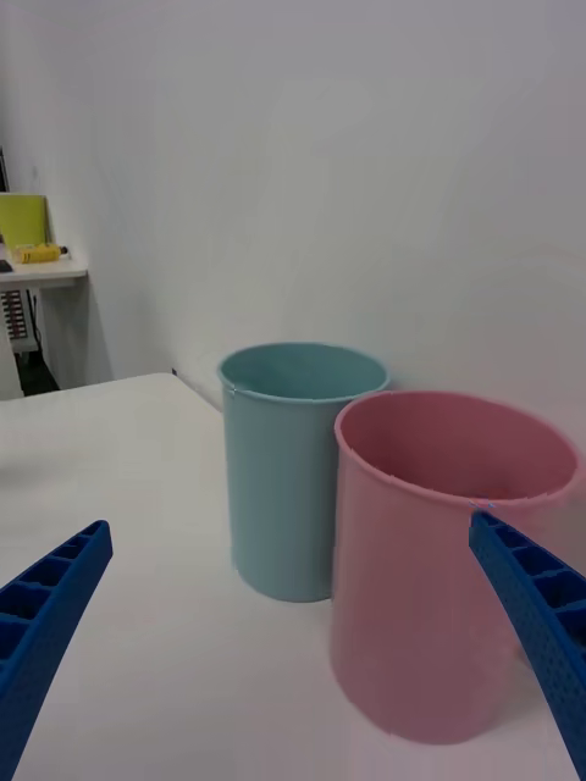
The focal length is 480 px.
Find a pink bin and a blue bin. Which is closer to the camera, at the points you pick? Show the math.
Pink bin: pixel (451, 587), depth ≈ 29.2 cm
Blue bin: pixel (294, 476), depth ≈ 41.6 cm
Comparison: 29.2 < 41.6
Answer: pink bin
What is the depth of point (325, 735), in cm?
35.6
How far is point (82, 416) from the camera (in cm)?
84.6
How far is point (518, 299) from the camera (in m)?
0.376
